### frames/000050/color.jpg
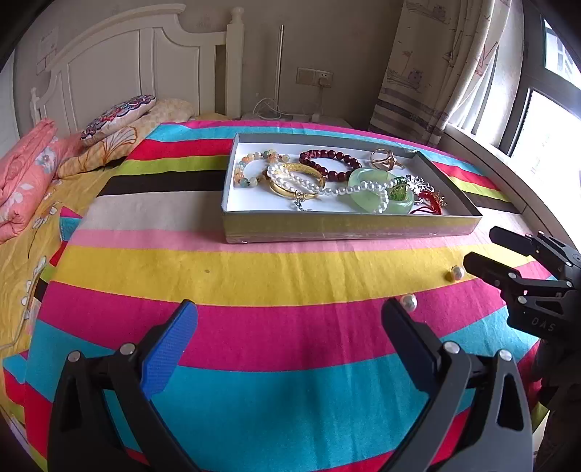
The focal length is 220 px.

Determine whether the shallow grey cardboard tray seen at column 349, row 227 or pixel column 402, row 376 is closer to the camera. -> pixel column 402, row 376
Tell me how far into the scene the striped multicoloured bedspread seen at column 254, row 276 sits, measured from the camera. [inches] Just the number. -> 6.2
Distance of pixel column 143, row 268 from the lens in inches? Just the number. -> 5.9
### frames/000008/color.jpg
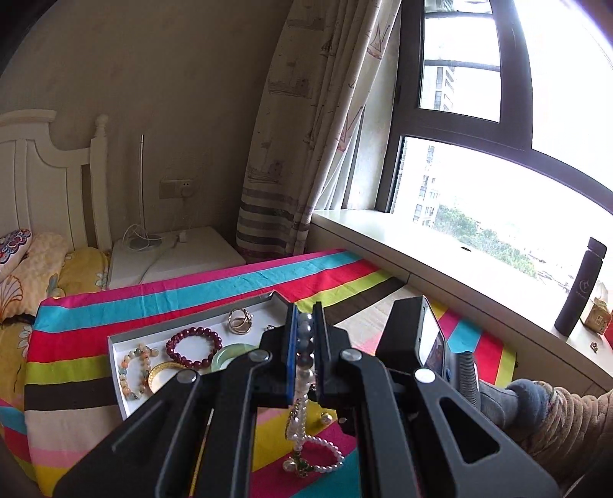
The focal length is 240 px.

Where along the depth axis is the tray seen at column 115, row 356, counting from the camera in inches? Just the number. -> 8.4
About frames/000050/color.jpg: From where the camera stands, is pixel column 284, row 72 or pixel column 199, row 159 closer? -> pixel column 199, row 159
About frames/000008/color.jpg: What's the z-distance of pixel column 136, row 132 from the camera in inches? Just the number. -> 28.3
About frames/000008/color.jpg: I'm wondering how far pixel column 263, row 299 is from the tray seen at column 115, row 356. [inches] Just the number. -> 10.3
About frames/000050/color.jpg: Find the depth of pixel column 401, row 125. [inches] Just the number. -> 28.8
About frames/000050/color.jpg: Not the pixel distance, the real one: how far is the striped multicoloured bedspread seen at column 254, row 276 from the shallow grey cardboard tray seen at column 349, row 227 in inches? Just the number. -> 3.3
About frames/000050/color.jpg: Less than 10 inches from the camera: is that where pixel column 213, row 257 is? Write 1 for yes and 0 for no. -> 1
